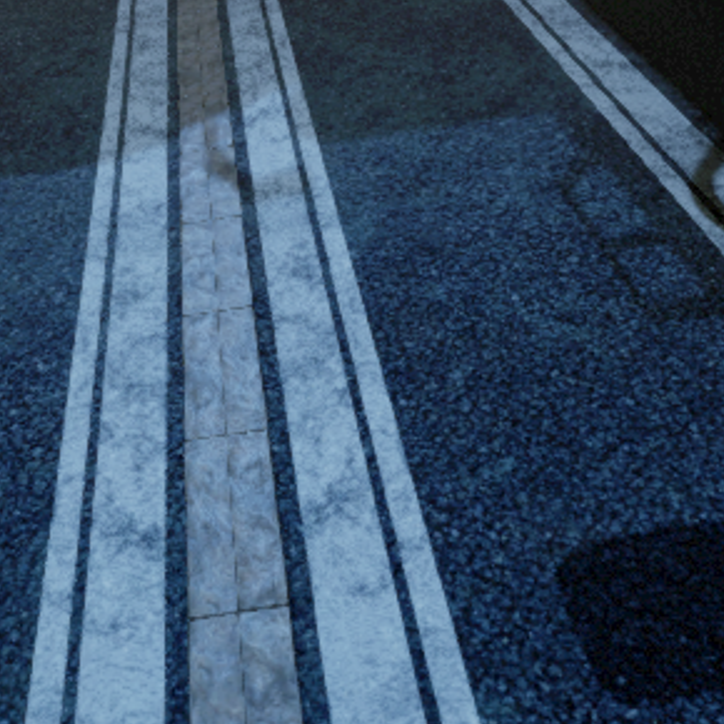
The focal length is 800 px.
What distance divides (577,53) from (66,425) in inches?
272

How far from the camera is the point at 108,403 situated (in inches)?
216

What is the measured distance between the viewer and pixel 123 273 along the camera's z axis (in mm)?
6519

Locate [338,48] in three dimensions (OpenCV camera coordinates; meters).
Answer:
(-0.31, -3.78, 9.41)

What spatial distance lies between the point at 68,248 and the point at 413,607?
14.3 ft

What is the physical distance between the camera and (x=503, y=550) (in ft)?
15.3

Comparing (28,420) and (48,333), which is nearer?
(28,420)

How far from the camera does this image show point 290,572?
15.1 feet

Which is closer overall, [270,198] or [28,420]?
[28,420]

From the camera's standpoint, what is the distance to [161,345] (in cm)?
593

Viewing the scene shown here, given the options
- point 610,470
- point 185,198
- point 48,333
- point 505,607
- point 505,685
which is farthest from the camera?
point 185,198

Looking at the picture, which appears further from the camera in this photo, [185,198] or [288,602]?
[185,198]

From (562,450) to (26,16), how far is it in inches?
389

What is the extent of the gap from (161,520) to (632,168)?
5.16 metres

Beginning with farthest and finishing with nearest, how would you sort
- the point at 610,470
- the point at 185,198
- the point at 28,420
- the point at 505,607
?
1. the point at 185,198
2. the point at 28,420
3. the point at 610,470
4. the point at 505,607

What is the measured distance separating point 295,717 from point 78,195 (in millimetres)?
5314

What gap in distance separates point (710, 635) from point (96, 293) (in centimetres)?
482

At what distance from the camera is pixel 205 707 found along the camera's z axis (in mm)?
4035

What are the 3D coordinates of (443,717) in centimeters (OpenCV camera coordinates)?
(37, 170, 403)

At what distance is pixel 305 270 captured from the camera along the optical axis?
646cm

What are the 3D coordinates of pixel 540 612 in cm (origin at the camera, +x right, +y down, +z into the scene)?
(91, 130, 440)

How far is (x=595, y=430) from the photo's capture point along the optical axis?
5243mm

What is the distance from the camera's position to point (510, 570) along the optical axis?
4575 mm
